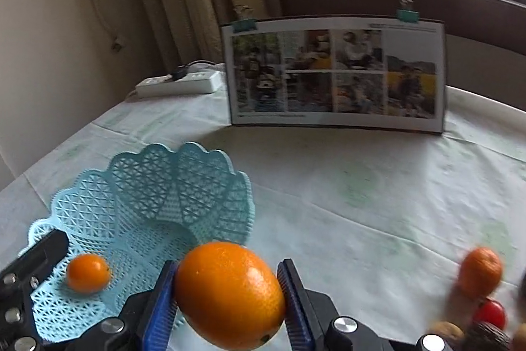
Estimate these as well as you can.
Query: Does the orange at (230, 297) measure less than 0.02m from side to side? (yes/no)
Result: no
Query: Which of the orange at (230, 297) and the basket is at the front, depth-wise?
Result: The orange is nearer.
